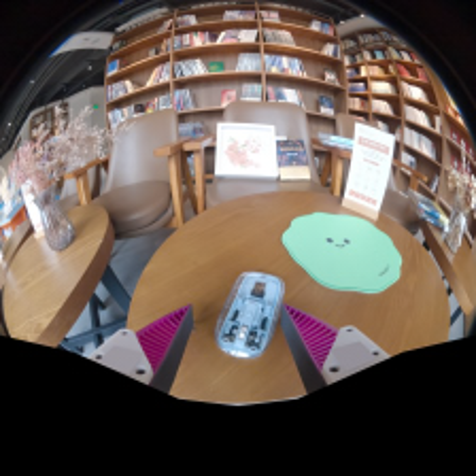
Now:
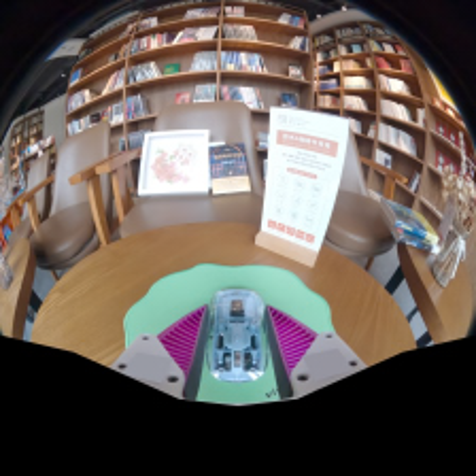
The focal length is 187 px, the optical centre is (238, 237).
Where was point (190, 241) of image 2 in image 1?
[299, 200]
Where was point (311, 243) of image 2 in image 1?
[374, 205]
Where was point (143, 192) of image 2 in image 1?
[219, 172]
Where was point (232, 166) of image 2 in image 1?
[296, 158]
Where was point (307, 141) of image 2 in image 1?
[374, 145]
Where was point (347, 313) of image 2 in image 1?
[399, 244]
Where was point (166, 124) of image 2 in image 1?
[234, 117]
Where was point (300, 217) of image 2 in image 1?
[369, 188]
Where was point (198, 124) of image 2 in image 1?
[263, 120]
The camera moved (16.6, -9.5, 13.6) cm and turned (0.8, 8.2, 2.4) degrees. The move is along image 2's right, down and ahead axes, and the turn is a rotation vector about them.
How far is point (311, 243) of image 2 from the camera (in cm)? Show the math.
Same point in image 1: (374, 205)
Lens distortion: too large to triangulate
Depth by eye ~ 27.3 cm
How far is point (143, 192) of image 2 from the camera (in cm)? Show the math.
Same point in image 1: (219, 172)
Lens distortion: too large to triangulate
Depth by eye ~ 66.4 cm
